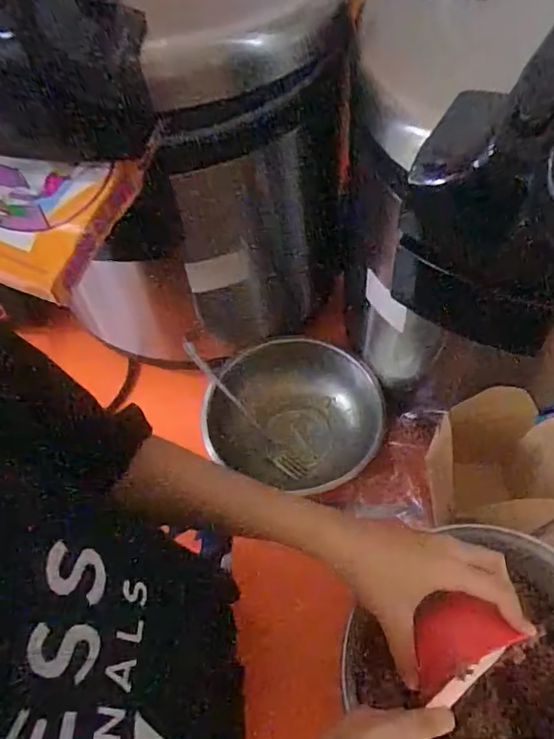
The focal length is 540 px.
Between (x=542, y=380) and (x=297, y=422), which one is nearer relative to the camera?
(x=542, y=380)

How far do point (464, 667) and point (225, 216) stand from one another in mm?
414

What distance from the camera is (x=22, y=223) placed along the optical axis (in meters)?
0.414

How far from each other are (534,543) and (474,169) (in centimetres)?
30.3

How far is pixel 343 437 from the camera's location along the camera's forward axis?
675mm

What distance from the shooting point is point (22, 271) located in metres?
0.403

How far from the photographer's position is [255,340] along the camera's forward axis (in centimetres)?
65.7

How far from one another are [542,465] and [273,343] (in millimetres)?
329

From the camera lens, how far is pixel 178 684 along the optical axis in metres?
0.390

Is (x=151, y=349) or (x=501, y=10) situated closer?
(x=501, y=10)

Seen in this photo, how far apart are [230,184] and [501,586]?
0.387 m

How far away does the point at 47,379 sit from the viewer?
0.423 meters

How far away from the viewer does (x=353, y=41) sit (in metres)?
0.445

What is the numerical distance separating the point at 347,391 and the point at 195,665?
369 mm

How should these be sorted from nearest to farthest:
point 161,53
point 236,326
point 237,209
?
point 161,53 < point 237,209 < point 236,326

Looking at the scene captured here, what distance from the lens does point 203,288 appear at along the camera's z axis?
56.6 cm

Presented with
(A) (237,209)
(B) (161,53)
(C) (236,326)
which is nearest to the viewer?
(B) (161,53)

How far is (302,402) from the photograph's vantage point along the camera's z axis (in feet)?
2.230

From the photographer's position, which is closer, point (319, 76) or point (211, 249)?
point (319, 76)

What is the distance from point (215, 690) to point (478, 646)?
0.652 ft

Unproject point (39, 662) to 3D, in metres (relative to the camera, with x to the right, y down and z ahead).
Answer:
(-0.096, 0.120, 0.217)

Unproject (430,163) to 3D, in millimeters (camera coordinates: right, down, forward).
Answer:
(95, -124, 347)

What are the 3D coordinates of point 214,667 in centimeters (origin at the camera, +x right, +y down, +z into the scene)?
(-4.8, 23.0, 39.7)
